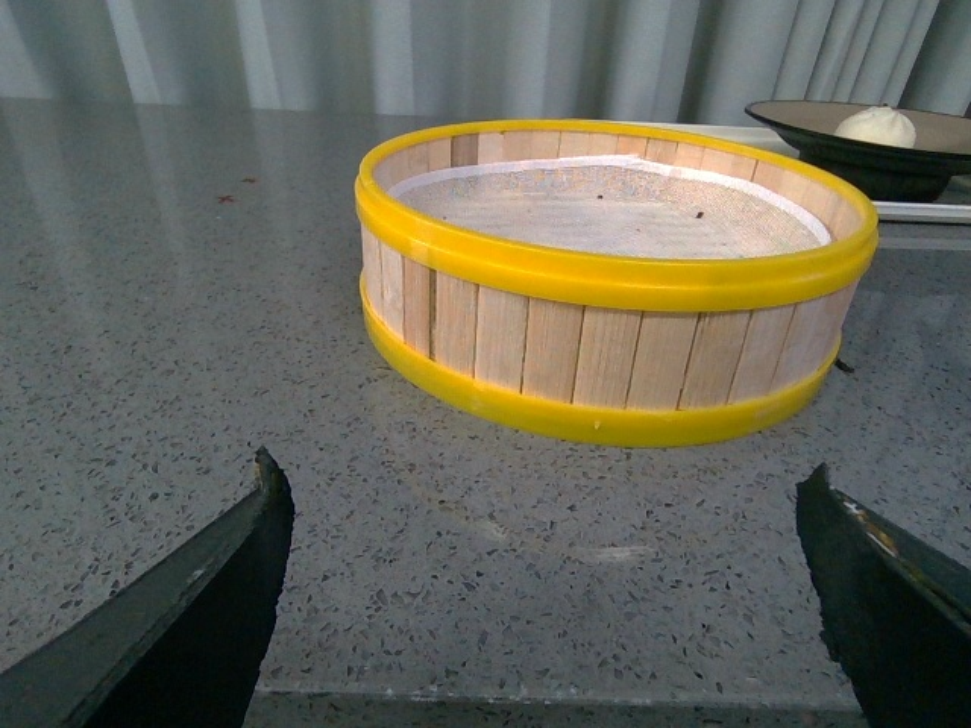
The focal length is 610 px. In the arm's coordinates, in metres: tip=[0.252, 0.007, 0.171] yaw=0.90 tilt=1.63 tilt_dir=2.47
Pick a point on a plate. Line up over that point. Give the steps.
Plate: pixel (888, 173)
Spot straight below the gripper: (519, 724)
Error right in the picture ≈ 0.273 m
Error up in the picture ≈ 0.349 m
Picture right, in the arm's axes = (cos(yaw), sin(yaw)) = (cos(0.90), sin(0.90)) = (0.622, 0.783)
Picture up, in the arm's axes = (-sin(yaw), cos(yaw)) = (-0.783, 0.622)
Move = error right × picture right + error up × picture up = 0.273 × (0.622, 0.783) + 0.349 × (-0.783, 0.622) = (-0.103, 0.431) m
Target = tip + move = (0.252, 0.007) + (-0.103, 0.431) = (0.149, 0.438) m
Length of the move = √((-0.103)² + 0.431²) = 0.443 m
Lined up to begin with (within 0.02 m)? 0.443 ≥ 0.02, so no
